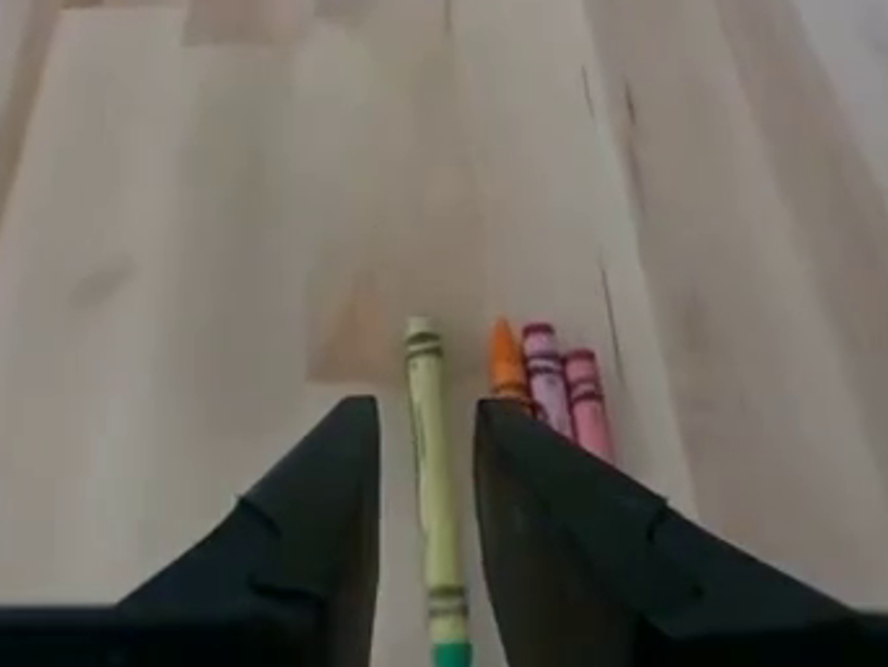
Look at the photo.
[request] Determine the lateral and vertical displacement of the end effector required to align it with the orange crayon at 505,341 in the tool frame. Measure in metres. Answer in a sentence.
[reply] Go 0.03 m right and 0.03 m down.
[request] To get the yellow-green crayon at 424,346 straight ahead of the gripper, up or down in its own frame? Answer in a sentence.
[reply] It's down.
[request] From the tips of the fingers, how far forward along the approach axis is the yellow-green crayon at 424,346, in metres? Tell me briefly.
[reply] Still 0.10 m.
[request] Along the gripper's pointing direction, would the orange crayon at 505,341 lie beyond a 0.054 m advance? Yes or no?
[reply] Yes.
